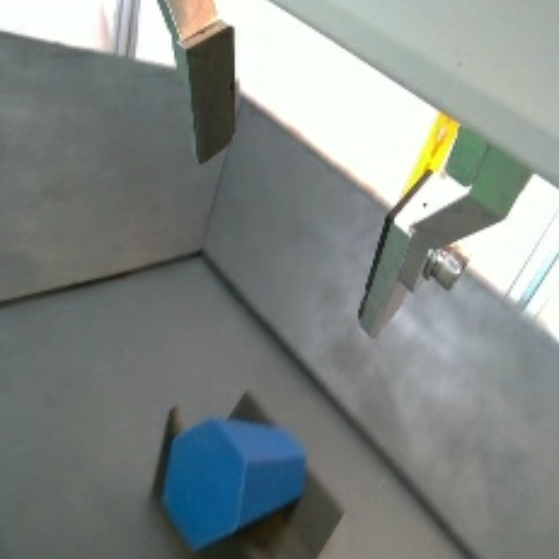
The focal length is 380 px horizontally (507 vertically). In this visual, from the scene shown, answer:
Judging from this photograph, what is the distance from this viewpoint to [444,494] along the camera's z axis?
0.401 meters

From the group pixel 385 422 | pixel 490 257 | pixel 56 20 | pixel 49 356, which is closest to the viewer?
pixel 49 356

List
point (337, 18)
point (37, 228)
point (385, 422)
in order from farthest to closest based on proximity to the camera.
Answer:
point (385, 422), point (37, 228), point (337, 18)

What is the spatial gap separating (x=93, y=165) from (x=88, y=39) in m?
0.653

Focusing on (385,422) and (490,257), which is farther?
(490,257)

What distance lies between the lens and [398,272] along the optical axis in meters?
0.113

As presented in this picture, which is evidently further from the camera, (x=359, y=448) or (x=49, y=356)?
(x=359, y=448)

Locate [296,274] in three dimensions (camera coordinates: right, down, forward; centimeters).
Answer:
(2.2, -0.5, 51.4)

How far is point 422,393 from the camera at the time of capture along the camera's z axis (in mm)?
438

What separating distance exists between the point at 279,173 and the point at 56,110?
296mm

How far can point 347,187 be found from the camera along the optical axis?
54.4 centimetres

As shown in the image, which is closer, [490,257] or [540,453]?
[540,453]

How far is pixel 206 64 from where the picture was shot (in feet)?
0.466

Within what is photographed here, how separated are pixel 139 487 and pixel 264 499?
13.0 cm

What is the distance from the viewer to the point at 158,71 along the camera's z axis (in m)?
0.521

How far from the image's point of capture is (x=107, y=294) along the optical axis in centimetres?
43.3

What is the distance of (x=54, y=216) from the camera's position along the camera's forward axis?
401 mm

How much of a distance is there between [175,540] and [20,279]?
253 millimetres

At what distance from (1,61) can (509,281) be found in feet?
2.118

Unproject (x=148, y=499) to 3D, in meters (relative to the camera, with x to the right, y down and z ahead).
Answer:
(-0.106, 0.133, 0.296)

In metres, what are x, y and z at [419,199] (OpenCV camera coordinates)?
(0.039, -0.017, 0.107)

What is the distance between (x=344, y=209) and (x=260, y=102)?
27.5 cm

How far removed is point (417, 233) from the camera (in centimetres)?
10.5
